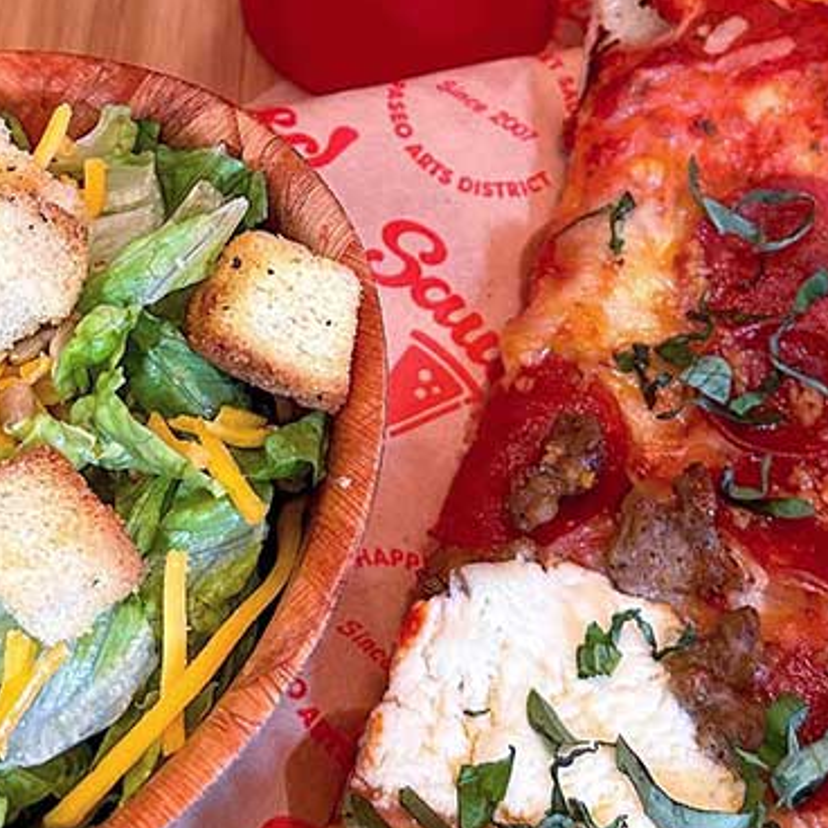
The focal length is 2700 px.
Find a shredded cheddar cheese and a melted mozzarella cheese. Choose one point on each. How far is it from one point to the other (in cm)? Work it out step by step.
Shredded cheddar cheese: pixel (181, 691), depth ≈ 37.5 cm
Melted mozzarella cheese: pixel (496, 680), depth ≈ 40.7 cm
Difference in the image plane ≈ 4.6 cm
Depth difference = 40.7 − 37.5 = 3.2 cm
Distance = √(difference in the image plane² + depth difference²) = √(4.6² + 3.2²) = 5.6 cm
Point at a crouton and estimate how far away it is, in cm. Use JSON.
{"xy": [34, 541], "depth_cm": 36.7}
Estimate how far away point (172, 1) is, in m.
0.544
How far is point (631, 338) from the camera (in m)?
0.458
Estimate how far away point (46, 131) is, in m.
0.428
